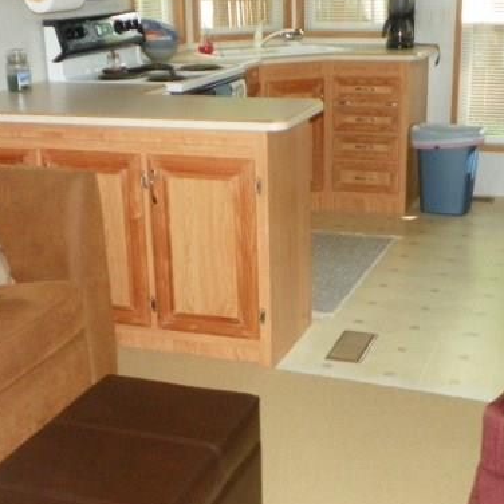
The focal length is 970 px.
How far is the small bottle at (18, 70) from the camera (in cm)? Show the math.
Edge pixels: (15, 48), (20, 92)
True span: about 19.8 cm
Span in the image = sqrt((20 - 15)^2 + (92 - 48)^2) = 44 px
Distance = focal length * true span / span in the image = 970 * 19.8 / 44 = 436.5 cm
